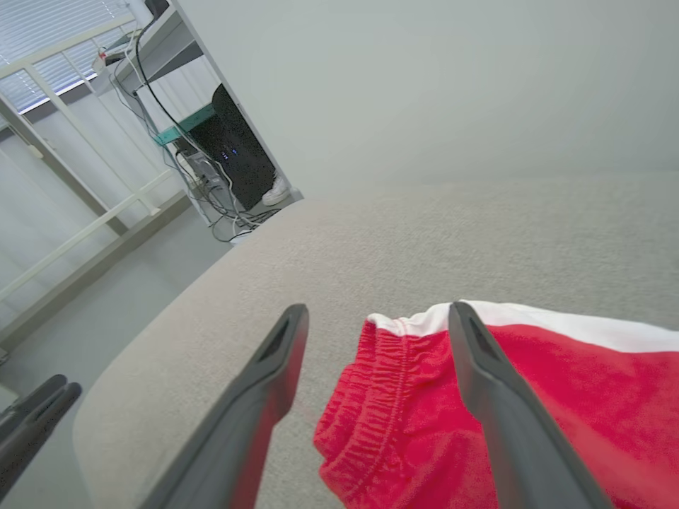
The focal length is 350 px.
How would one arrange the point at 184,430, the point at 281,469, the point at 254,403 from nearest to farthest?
the point at 254,403 < the point at 281,469 < the point at 184,430

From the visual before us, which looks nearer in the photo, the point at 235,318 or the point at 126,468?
the point at 126,468

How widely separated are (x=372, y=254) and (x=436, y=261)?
0.250ft

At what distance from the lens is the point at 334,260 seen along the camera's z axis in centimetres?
38.1

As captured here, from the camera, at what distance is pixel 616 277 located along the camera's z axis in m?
0.20

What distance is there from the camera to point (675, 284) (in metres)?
0.18

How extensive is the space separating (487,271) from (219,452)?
23.5 centimetres

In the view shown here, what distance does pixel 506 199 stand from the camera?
0.33 m

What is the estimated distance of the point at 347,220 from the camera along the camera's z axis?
45.2 centimetres

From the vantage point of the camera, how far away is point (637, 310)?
7.08 inches

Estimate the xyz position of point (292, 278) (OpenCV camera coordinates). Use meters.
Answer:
(-0.052, 0.027, 0.393)

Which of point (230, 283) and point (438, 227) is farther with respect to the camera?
point (230, 283)

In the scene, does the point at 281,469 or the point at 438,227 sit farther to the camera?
the point at 438,227

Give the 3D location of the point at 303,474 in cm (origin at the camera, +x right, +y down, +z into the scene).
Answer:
(-2.2, 13.1, 20.8)

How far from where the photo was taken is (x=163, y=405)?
0.34 metres

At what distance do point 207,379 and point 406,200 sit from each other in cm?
28.6

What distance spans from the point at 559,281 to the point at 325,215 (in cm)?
33.3

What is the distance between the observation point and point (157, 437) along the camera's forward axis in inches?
12.01

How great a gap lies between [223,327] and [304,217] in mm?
211

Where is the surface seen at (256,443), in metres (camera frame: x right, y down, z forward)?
(-0.017, 0.039, 0.073)

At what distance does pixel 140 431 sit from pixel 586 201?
43.9 centimetres

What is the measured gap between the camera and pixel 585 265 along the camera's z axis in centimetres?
22.0

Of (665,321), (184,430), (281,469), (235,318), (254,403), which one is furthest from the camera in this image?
(235,318)
